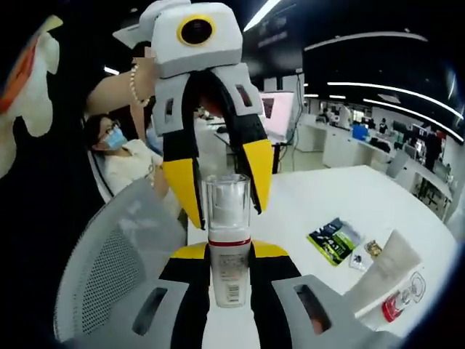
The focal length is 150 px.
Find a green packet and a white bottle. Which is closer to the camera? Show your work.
Green packet: pixel (336, 239), depth ~ 29.8 cm
White bottle: pixel (228, 192), depth ~ 8.8 cm
Comparison: 8.8 < 29.8
Closer: white bottle
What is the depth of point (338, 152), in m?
2.276
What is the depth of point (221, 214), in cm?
9.0
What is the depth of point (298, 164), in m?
2.730
